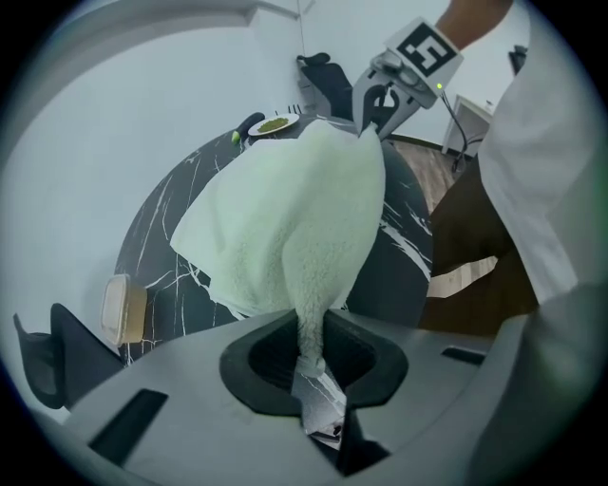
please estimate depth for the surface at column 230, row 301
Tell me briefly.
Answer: The distance from the camera to the surface at column 230, row 301 is 13.4 centimeters.
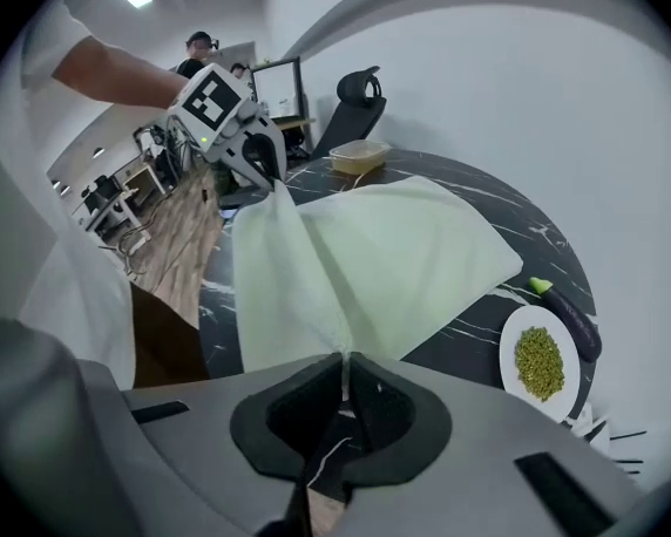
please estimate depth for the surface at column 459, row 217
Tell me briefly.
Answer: The distance from the camera to the surface at column 459, row 217 is 27.5 centimeters.
